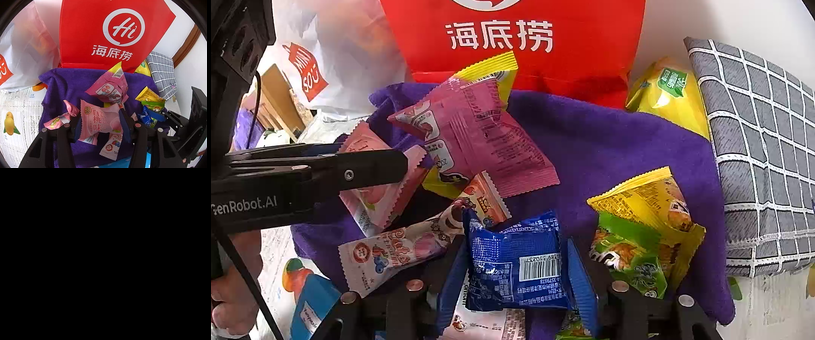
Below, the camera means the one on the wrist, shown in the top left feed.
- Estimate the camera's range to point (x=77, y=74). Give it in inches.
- 7.1 in
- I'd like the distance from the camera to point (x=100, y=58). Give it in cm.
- 16.9 cm
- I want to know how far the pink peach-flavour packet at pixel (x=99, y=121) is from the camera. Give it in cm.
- 11.9 cm
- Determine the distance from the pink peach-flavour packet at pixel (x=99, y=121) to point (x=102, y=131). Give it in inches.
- 0.7 in
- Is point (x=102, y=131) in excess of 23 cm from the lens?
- nope
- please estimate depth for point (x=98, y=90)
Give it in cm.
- 12.7 cm
